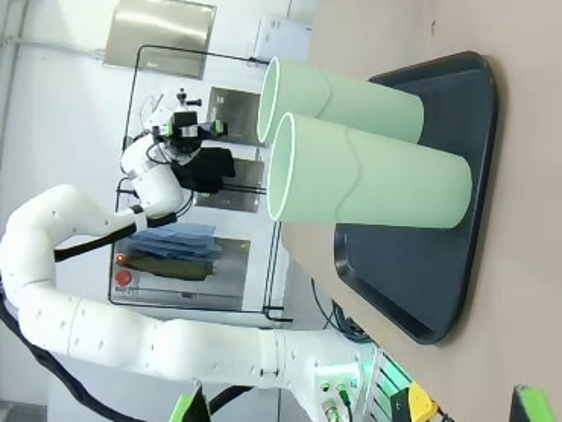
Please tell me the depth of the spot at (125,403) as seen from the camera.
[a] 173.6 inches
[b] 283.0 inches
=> a
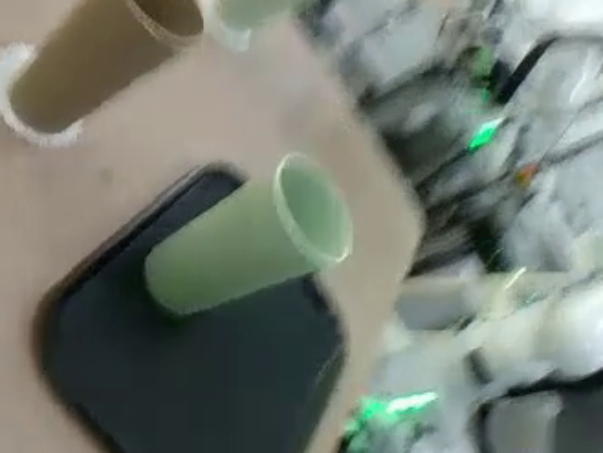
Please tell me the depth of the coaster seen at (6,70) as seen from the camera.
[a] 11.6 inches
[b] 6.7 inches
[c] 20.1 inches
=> c
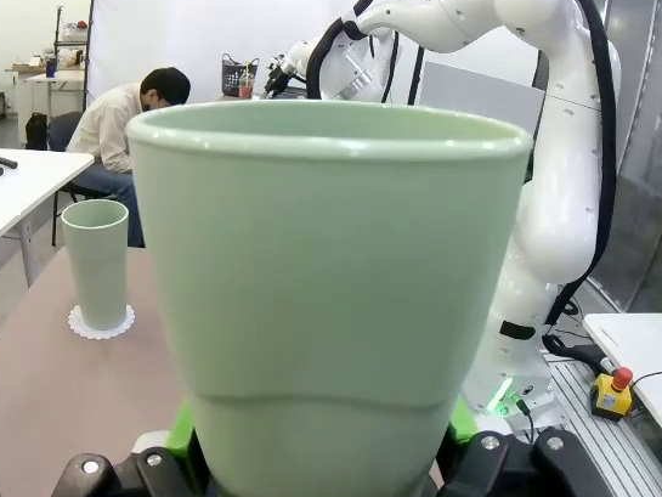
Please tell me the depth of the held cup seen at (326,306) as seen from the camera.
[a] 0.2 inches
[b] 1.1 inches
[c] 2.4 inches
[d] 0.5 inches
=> c
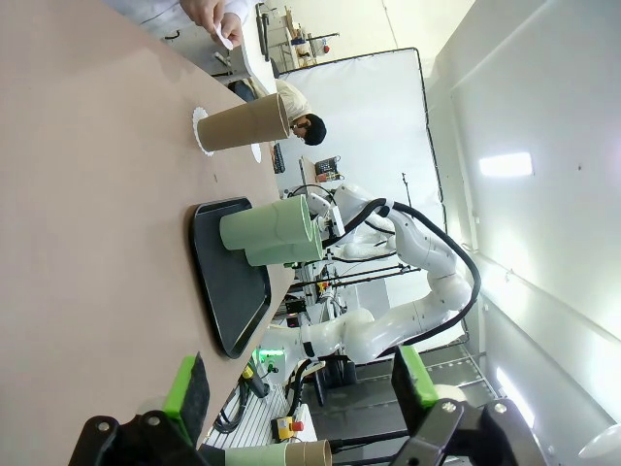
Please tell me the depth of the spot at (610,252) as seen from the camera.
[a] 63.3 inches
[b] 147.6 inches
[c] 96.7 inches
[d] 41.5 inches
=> a
